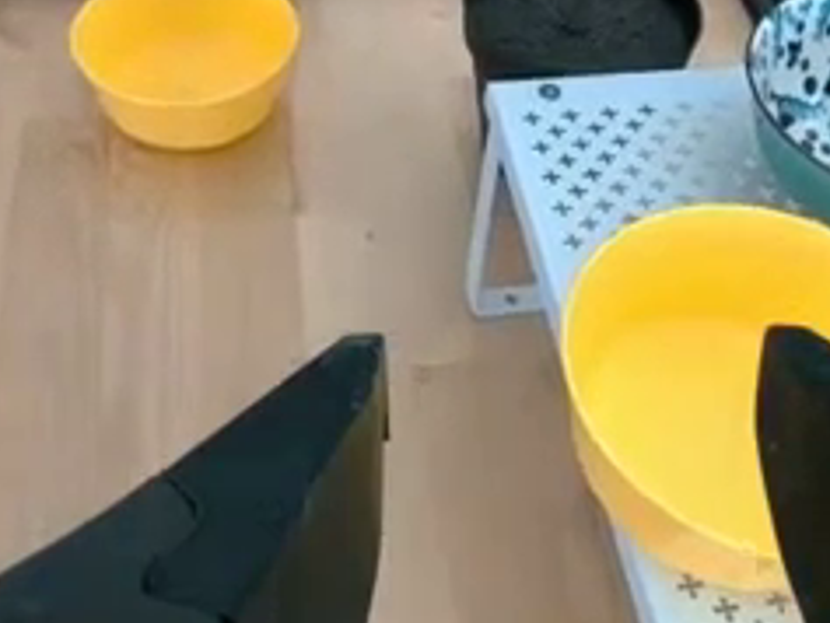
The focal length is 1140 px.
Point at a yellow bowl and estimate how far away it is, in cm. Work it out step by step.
Location: (187, 29)
Opposite edges: (75, 56), (288, 56)
Size in the image = 288 - 75 = 213 px
True size ~ 11.3 cm
Depth = focal length * true size / size in the image = 1140 * 11.3 / 213 = 60.5 cm
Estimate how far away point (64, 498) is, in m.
0.469
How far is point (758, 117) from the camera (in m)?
0.381
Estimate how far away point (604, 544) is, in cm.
47.4
